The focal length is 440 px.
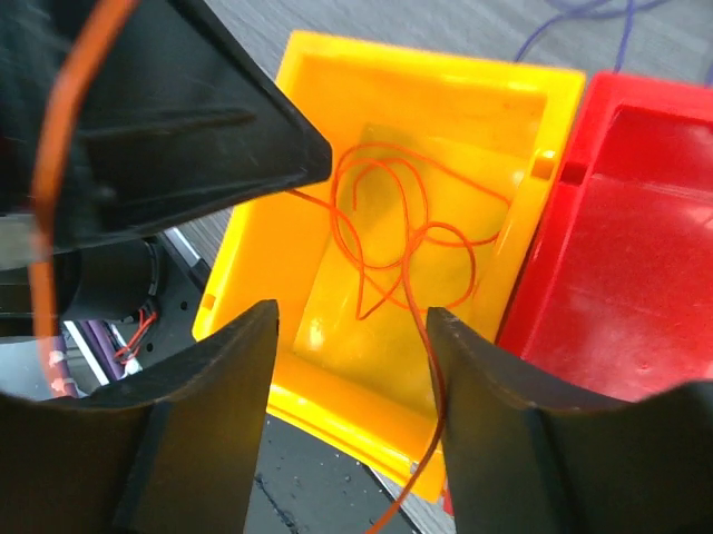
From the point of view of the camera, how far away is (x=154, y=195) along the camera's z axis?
0.362 ft

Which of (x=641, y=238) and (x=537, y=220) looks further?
(x=641, y=238)

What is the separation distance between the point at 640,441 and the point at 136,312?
0.306 meters

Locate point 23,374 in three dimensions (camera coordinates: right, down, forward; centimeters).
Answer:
(-27.7, 8.9, 35.7)

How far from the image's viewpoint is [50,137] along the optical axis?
0.081 metres

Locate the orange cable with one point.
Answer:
(408, 289)

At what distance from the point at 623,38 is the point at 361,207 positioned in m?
0.153

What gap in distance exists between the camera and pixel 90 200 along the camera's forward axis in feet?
0.300

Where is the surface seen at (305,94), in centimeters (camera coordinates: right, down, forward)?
(-2.3, -7.6, 19.1)

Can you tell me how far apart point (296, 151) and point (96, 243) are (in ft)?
0.210

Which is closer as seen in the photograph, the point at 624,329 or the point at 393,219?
the point at 624,329

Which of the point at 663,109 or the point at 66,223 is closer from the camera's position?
the point at 66,223

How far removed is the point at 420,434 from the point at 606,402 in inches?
5.93

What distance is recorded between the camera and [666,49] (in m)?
0.201

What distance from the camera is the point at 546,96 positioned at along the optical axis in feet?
0.480

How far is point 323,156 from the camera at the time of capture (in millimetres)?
144

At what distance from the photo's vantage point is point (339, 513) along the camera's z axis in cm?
24.3

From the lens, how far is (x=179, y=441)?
2.75 inches
